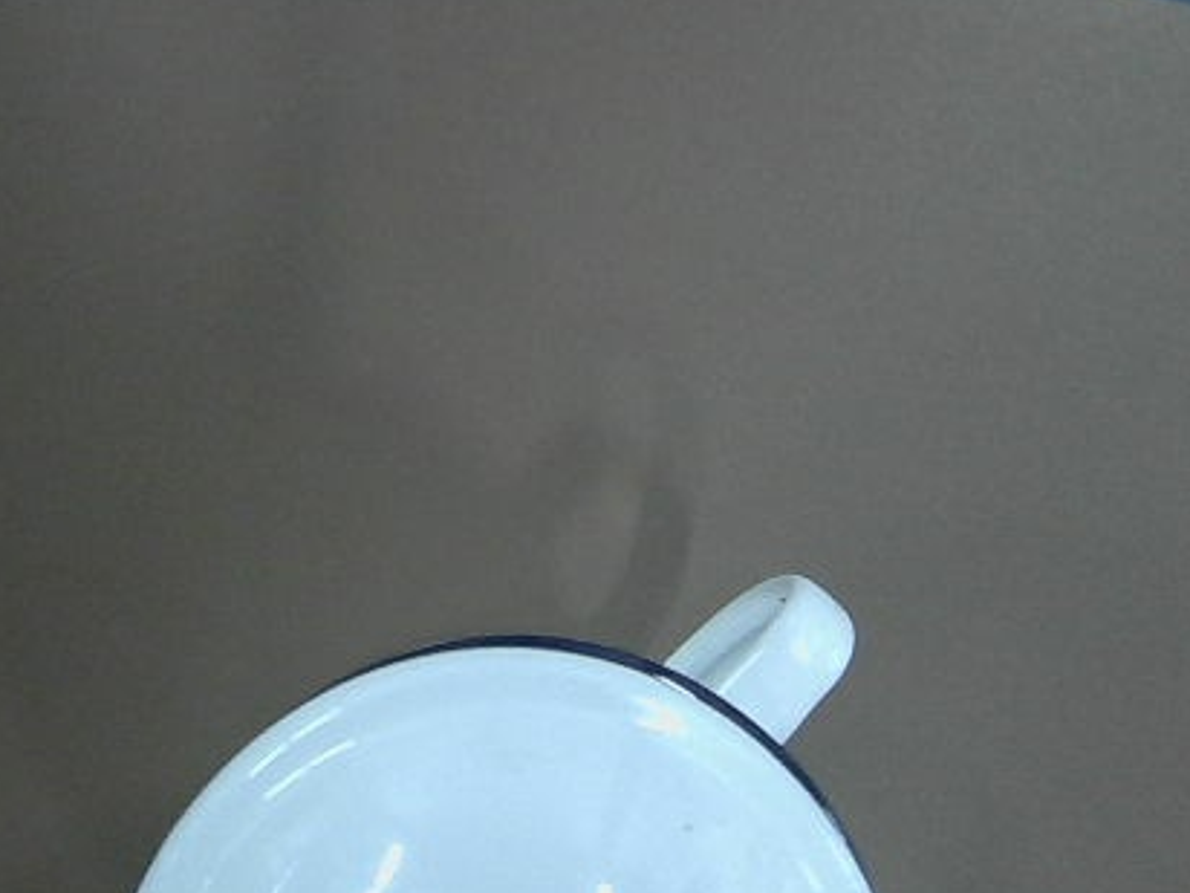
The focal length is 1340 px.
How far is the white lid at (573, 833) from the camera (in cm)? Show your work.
Actual span: about 9.0 cm
Opposite edges: (171, 833), (841, 833)
Span in the image = 841 - 171 = 670 px
Depth = focal length * actual span / span in the image = 1340 * 9.0 / 670 = 18.0 cm
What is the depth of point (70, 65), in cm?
30.6
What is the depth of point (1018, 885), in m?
0.290
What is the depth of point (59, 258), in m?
0.300
